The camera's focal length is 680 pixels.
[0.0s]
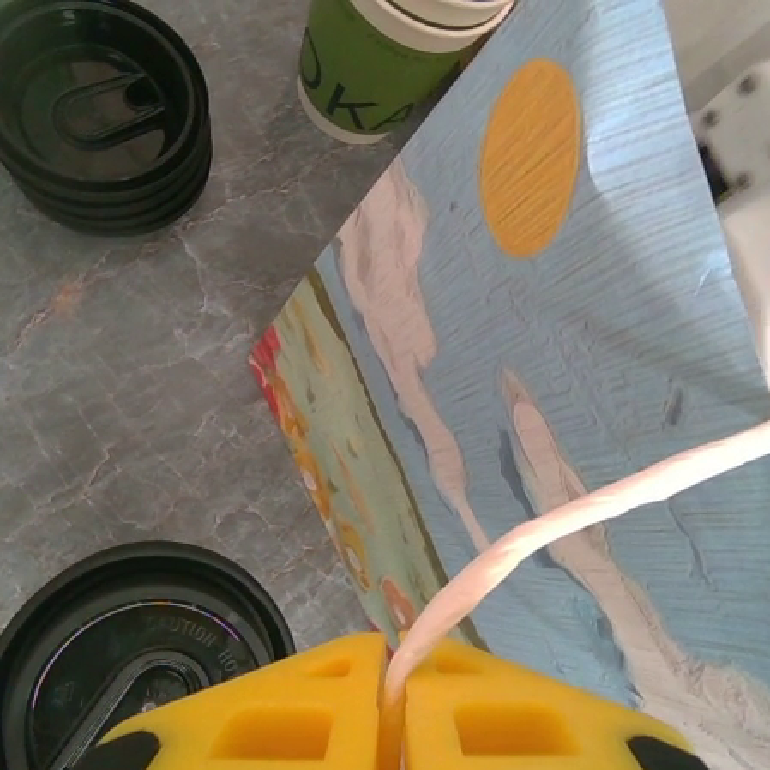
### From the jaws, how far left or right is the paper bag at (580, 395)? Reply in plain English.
Lining my fingers up with the paper bag at (580, 395) takes a sideways move of 3.5 cm right.

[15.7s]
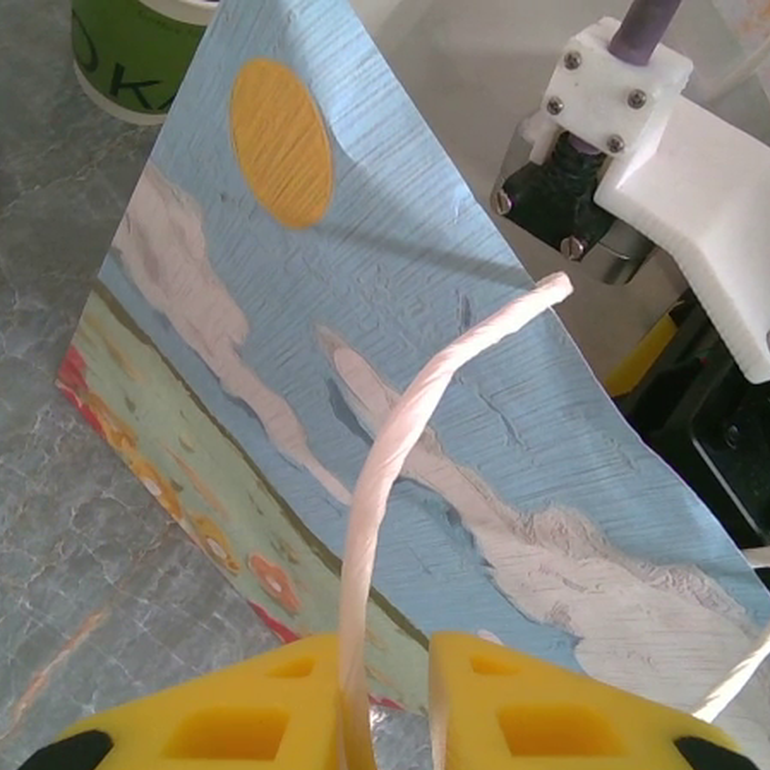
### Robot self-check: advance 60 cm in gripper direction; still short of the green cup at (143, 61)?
No.

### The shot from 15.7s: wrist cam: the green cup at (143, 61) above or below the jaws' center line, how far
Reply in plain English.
The up/down offset of the green cup at (143, 61) from the tool axis, in the gripper's frame, is 8.4 cm up.

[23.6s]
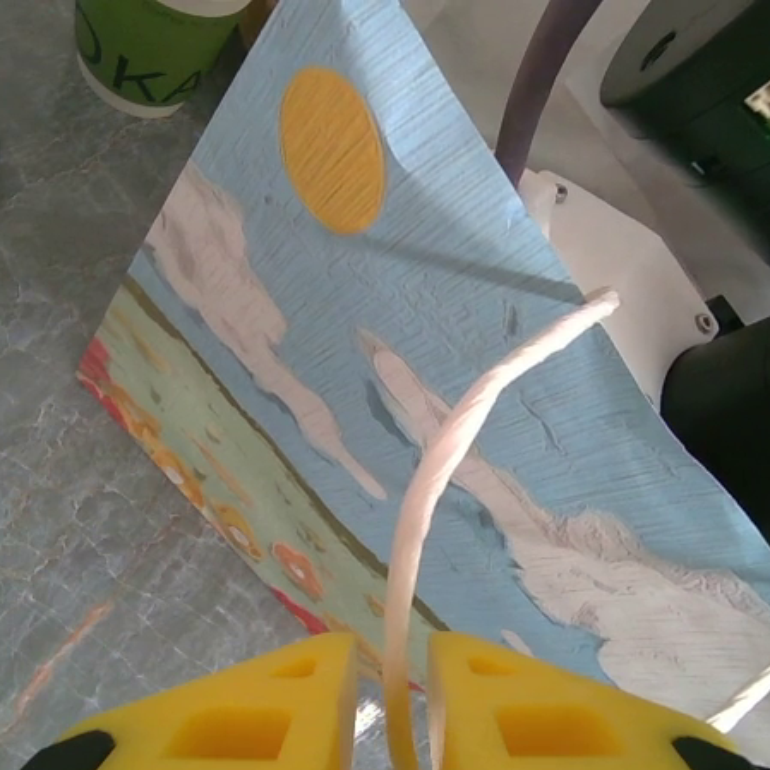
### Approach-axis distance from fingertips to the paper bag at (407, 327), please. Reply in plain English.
Ignoring sideways offset, the paper bag at (407, 327) is ahead of the fingertips along the gripper's pointing direction by 6.8 cm.

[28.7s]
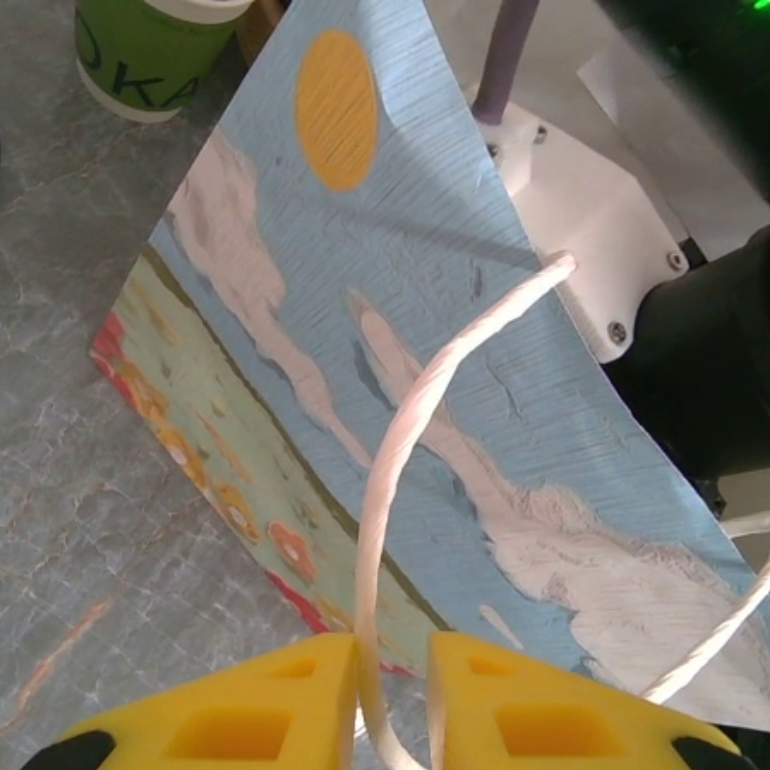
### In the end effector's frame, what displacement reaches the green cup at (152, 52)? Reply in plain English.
The gripper-frame move from the fingertips to the green cup at (152, 52) is 11.6 cm left, 8.8 cm up and 29.3 cm forward.

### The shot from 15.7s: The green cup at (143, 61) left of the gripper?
Yes.

